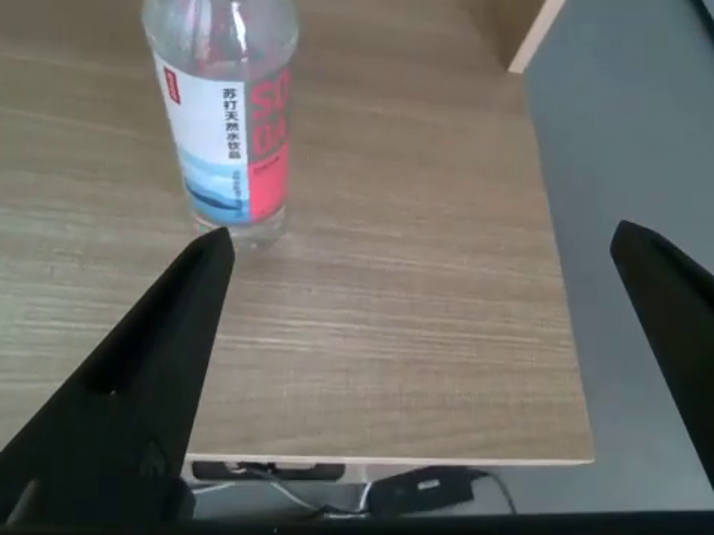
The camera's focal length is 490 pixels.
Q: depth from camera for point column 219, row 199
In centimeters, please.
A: 24.7
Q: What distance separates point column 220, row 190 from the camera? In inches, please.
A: 9.4
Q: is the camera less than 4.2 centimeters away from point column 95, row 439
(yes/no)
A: no
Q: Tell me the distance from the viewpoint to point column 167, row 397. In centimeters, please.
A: 8.6
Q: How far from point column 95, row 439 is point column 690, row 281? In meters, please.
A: 0.108
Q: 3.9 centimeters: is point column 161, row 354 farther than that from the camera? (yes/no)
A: yes
